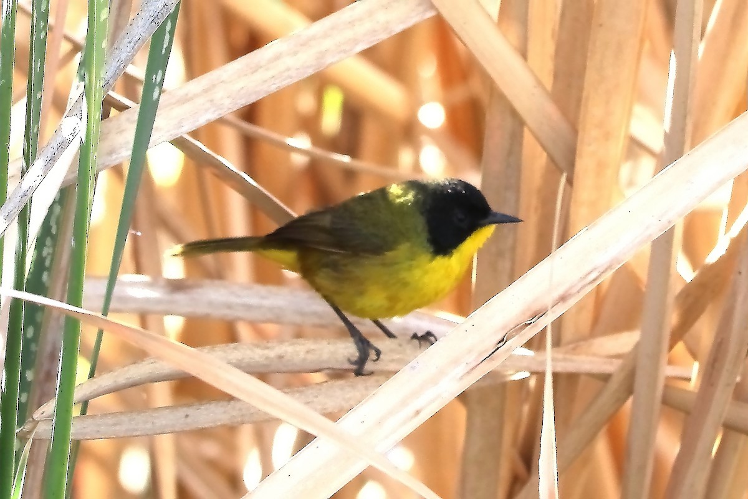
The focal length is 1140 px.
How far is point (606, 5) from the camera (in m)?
0.327
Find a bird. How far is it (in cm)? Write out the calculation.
Location: (378, 250)
Endpoints: (172, 252), (519, 220)
Size in the image = √((519 - 172)² + (252 - 220)²) = 348 px
True size ≈ 13.0 cm
Distance from the camera = focal length · true size / size in the image = 1140 · 13.0 / 348 = 42.6 cm
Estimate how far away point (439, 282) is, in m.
0.411
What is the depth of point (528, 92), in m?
0.338
